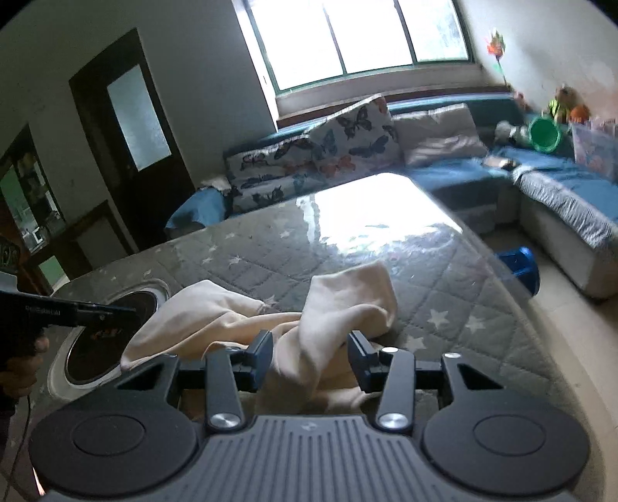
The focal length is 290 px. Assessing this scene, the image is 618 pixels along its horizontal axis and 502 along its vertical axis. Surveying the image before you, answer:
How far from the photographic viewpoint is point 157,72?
159.0 cm

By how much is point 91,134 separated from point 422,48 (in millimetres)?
3192

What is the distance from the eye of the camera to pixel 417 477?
0.131 feet

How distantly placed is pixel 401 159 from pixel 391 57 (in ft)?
4.470

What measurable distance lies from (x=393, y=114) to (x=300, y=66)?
1179 mm

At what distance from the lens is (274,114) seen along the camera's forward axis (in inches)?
79.49

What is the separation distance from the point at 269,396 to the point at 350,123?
71.33 inches

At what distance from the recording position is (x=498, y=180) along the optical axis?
117.0 cm

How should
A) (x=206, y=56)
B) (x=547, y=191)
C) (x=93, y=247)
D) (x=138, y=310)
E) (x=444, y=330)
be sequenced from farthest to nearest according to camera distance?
(x=93, y=247)
(x=206, y=56)
(x=547, y=191)
(x=138, y=310)
(x=444, y=330)

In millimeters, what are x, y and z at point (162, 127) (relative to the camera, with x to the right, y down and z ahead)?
(-1176, -1112, 1863)

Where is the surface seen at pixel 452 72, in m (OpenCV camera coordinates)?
(1.335, -1.831, 1.969)

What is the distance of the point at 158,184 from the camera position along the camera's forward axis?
2314 mm

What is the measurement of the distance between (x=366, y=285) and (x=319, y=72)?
106.86 inches

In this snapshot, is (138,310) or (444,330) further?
(138,310)

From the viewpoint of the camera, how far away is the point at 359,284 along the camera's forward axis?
249 millimetres

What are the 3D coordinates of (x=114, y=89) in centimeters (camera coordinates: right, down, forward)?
(-187.7, -170.4, 185.9)

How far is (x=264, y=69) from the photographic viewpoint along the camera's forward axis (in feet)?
6.713

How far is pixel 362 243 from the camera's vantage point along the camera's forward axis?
402 mm

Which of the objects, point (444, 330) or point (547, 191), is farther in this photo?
point (547, 191)

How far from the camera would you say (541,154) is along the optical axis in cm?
119.9

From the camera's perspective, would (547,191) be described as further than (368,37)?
No

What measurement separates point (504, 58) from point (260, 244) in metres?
2.576

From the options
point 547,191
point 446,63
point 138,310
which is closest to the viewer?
point 138,310
